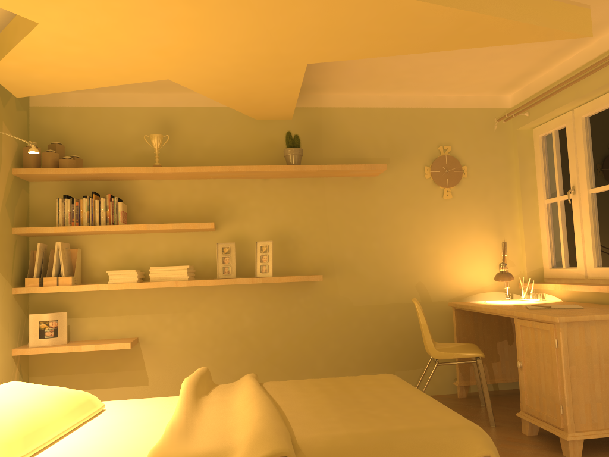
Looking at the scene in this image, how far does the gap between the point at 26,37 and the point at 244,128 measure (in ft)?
6.00

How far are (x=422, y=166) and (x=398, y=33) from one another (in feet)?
5.92

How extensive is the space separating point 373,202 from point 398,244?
1.29ft

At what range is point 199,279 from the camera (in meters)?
3.84

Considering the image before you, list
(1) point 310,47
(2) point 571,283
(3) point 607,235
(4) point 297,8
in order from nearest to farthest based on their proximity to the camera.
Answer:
(4) point 297,8 → (1) point 310,47 → (3) point 607,235 → (2) point 571,283

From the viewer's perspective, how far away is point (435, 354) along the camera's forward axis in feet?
11.2

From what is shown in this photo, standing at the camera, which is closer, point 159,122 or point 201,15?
point 201,15

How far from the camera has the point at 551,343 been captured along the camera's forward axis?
9.25 feet

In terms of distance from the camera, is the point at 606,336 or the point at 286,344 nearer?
the point at 606,336

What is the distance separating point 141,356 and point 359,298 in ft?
5.51

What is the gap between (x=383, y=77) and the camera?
388 centimetres

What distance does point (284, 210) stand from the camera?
408 cm

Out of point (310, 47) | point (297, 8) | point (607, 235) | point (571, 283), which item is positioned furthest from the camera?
point (571, 283)

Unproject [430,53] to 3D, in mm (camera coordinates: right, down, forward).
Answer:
(829, -1150, 3476)

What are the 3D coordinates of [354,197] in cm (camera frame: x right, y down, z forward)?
(40, -25, 417)

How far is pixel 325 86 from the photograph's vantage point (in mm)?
4014

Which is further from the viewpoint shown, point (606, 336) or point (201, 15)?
point (606, 336)

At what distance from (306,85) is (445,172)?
132 cm

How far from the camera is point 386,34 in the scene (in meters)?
2.60

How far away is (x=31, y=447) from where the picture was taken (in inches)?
74.7

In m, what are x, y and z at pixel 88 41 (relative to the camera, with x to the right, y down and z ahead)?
(-1.04, -0.90, 2.55)

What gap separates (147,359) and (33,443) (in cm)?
195

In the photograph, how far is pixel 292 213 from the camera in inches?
161
